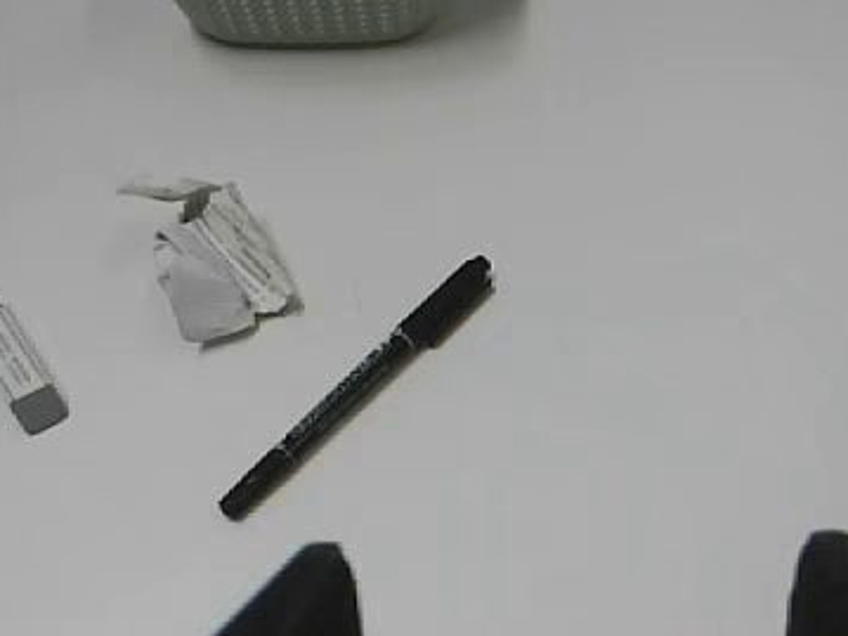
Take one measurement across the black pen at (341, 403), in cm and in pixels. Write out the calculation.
True size ≈ 13.4 cm
Opposite edges: (224, 513), (490, 267)
Size in the image = sqrt((490 - 224)^2 + (513 - 267)^2) = 362 px
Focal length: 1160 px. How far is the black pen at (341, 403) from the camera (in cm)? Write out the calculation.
Distance = focal length * true size / size in the image = 1160 * 13.4 / 362 = 42.9 cm
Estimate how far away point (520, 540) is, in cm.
38.2
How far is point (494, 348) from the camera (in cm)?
43.2
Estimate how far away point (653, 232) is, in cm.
47.1
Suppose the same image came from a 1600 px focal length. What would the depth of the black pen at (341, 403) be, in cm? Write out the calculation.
Distance = focal length * true size / size in the image = 1600 * 13.4 / 362 = 59.2 cm
